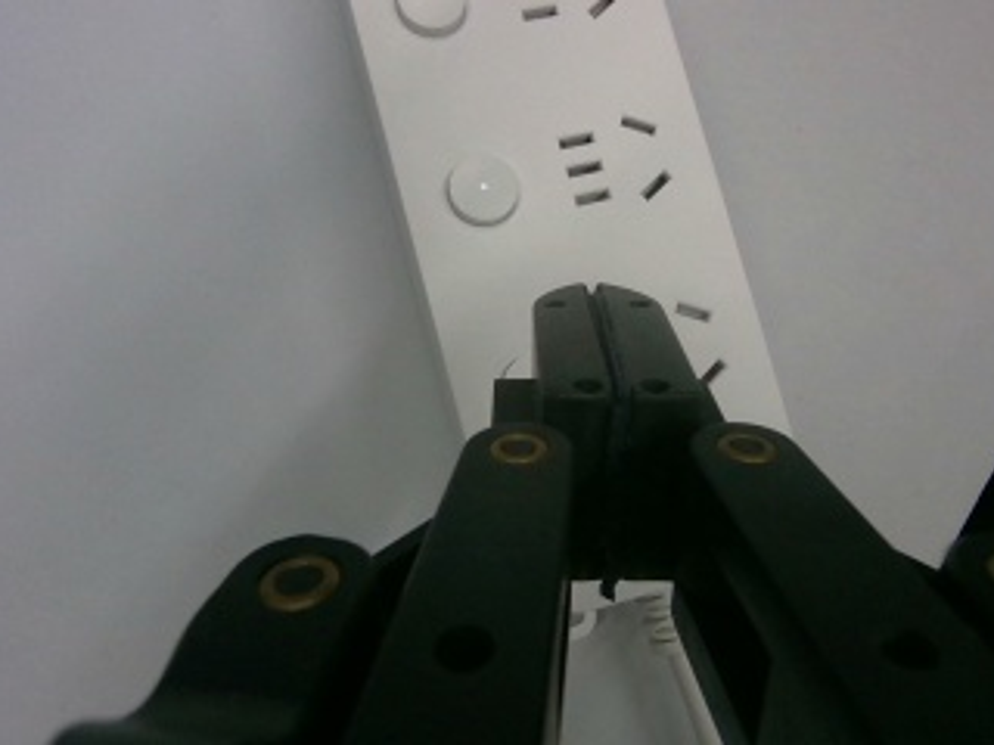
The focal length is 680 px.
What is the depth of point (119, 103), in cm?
16.1
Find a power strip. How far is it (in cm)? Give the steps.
Pixel: (560, 194)
Edges: (417, 255), (714, 174)
Apparent span = sqrt((714 - 417)^2 + (255 - 174)^2) = 308 px
Real span ≈ 6.7 cm
Depth = focal length * real span / apparent span = 680 * 6.7 / 308 = 14.8 cm
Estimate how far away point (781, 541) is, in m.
0.06
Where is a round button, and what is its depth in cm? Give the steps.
Pixel: (483, 181)
Edges: (448, 190), (517, 190)
Apparent span = 517 - 448 = 69 px
Real span ≈ 1.4 cm
Depth = focal length * real span / apparent span = 680 * 1.4 / 69 = 13.8 cm
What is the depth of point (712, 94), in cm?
18.3
